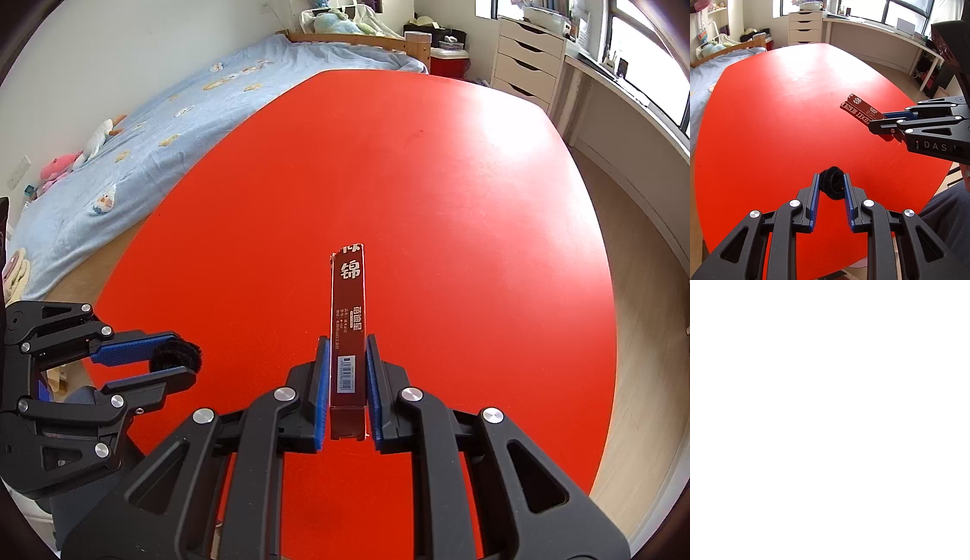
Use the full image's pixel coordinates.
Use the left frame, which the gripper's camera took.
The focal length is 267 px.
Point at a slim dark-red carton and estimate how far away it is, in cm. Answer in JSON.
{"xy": [349, 327], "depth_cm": 11.6}
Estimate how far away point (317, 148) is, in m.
0.290
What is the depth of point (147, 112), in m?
0.877
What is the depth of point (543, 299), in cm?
16.6
